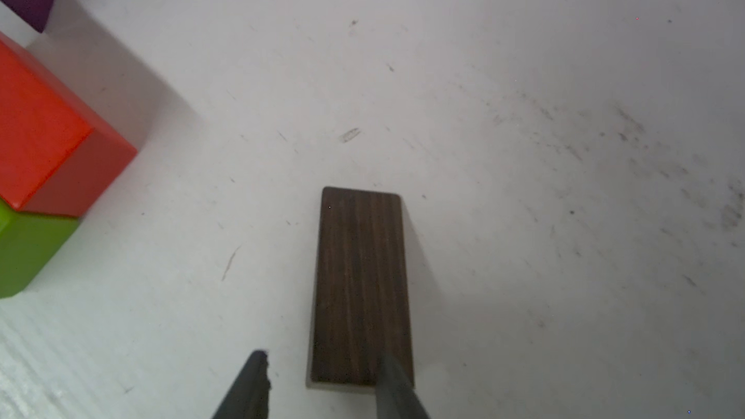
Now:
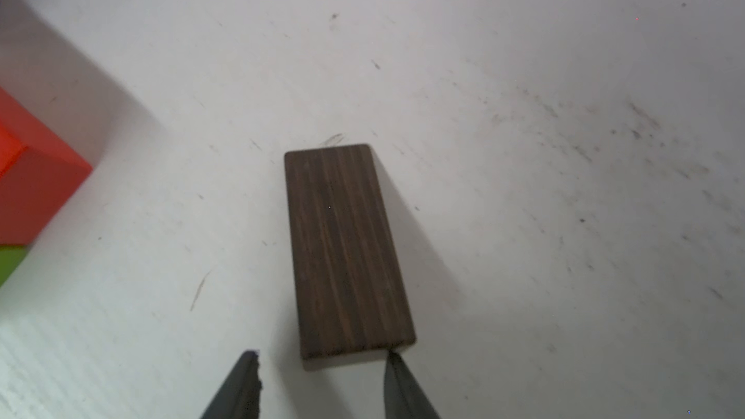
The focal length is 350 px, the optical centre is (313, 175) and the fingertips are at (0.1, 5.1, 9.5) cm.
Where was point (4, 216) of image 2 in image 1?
[66, 190]
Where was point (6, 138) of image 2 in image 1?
[77, 121]
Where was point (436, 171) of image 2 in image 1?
[442, 165]
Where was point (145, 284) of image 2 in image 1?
[182, 256]
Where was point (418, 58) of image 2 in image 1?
[428, 62]
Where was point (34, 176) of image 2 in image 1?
[94, 155]
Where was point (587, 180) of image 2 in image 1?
[577, 176]
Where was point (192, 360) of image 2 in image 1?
[223, 323]
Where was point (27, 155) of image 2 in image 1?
[92, 136]
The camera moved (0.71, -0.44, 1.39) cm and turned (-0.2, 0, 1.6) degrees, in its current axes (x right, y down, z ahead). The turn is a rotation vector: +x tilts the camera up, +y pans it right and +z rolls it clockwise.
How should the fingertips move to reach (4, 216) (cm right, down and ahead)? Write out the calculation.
Match in image 1: (66, 190)
Lens distortion: small
Without the rotation = (66, 190) rotated by (0.2, 0, -1.6) degrees = (67, 196)
Parallax in x = 67 - 4 = 63 px
Pixels from centre = 67 - 313 = -246 px
Depth = (focal length * move right - pixels from centre * move ahead) / parallax = (350 * 0.71 - (-246) * 1.39) / 63 = (248.5 - (-341.94)) / 63 = 590.44 / 63 = 9.4 cm
Right of the camera = (x - centre x) * depth / focal length = (4 - 313) * 9.4 / 350 = -8.3 cm
Down from the camera = (y - centre y) * depth / focal length = (216 - 175) * 9.4 / 350 = 1.1 cm
Offset = (right, down, depth) - fingertips = (-8.3, 1.1, 9.4) - (0.1, 5.1, 9.5) = (-8.4, -4.0, -0.1) cm
Would the fingertips close on that exact spot? no
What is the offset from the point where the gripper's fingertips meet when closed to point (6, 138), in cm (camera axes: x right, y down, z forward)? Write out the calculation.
Match in image 1: (77, 121)
Lens distortion: small
Without the rotation = (77, 121) rotated by (0.2, 0, -1.6) degrees = (75, 126)
Parallax in x = 75 - 6 = 69 px
Pixels from centre = 75 - 313 = -238 px
Depth = (focal length * move right - pixels from centre * move ahead) / parallax = (350 * 0.71 - (-238) * 1.39) / 69 = (248.5 - (-330.82)) / 69 = 579.32 / 69 = 8.4 cm
Right of the camera = (x - centre x) * depth / focal length = (6 - 313) * 8.4 / 350 = -7.4 cm
Down from the camera = (y - centre y) * depth / focal length = (138 - 175) * 8.4 / 350 = -0.9 cm
Offset = (right, down, depth) - fingertips = (-7.4, -0.9, 8.4) - (0.1, 5.1, 9.5) = (-7.5, -6.0, -1.1) cm
Would the fingertips close on that exact spot? no
